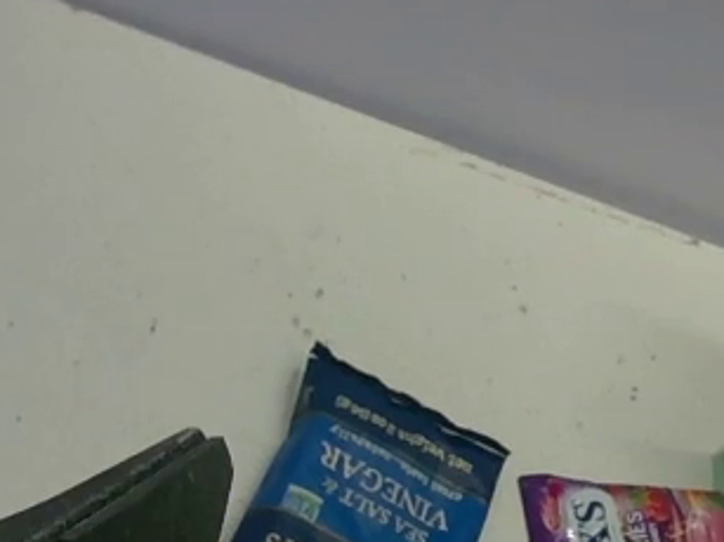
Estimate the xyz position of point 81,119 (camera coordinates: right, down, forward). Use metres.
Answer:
(-0.190, -0.104, 0.689)

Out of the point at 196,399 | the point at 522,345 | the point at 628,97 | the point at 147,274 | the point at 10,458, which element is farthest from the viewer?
the point at 628,97

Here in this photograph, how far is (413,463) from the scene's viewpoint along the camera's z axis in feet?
1.832

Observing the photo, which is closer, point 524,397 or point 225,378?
point 225,378

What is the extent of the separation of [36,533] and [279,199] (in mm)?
605

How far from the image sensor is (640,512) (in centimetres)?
57.3

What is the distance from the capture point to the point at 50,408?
541 mm

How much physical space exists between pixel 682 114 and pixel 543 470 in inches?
13.89

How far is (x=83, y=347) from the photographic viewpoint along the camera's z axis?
1.881 ft

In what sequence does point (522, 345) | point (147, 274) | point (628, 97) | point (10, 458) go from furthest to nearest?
point (628, 97) > point (522, 345) > point (147, 274) > point (10, 458)

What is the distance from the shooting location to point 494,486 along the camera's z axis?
57.6 cm

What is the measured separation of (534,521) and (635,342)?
213 millimetres

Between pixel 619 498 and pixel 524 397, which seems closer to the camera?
pixel 619 498

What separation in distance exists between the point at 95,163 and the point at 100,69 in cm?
9.6

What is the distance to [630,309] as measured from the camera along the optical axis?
756 millimetres

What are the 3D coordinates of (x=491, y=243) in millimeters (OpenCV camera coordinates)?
(106, -22, 750)

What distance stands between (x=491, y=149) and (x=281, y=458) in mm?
393

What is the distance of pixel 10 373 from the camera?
0.549 metres

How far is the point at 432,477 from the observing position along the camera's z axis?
55.9cm

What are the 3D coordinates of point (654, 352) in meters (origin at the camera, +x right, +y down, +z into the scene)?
(0.241, 0.067, 0.734)

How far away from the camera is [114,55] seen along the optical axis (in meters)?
0.741

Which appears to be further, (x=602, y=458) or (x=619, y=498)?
(x=602, y=458)

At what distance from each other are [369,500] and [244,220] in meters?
0.238
